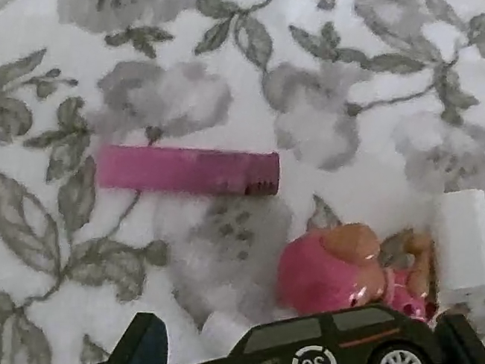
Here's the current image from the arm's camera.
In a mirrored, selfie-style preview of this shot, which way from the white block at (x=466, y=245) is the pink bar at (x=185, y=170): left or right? right
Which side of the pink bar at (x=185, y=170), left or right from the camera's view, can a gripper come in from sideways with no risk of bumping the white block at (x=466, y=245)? left
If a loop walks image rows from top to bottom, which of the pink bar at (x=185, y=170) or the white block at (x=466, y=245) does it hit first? the pink bar
